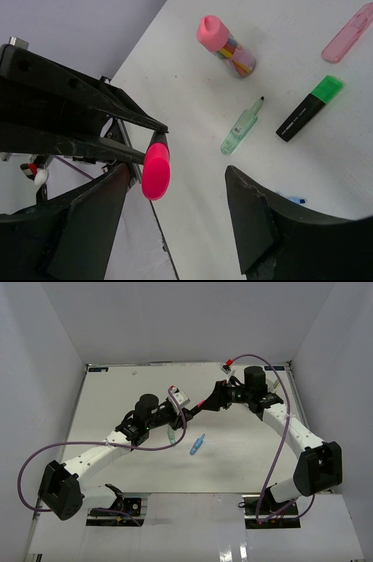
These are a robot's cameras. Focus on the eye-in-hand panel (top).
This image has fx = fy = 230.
(1) Are the gripper fingertips closer than 2 inches to the cap seen at column 156, row 172?
Solution: Yes
